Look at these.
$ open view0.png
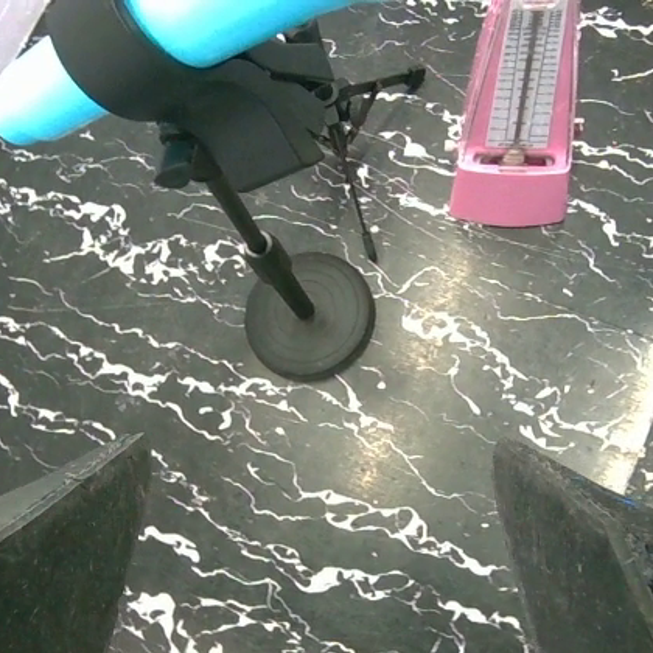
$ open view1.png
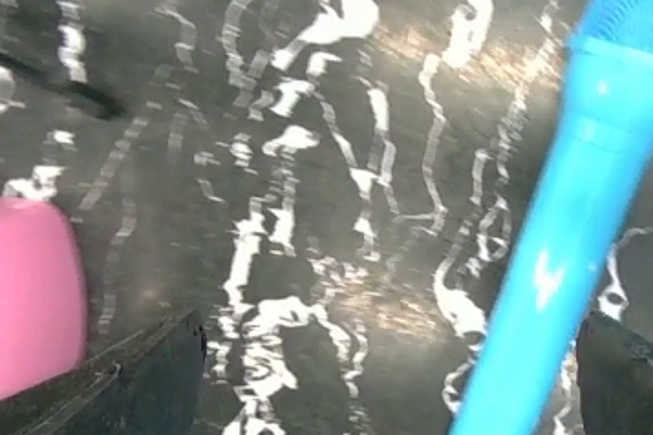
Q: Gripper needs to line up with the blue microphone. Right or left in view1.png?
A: Right.
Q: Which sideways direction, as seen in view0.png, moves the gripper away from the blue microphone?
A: Right.
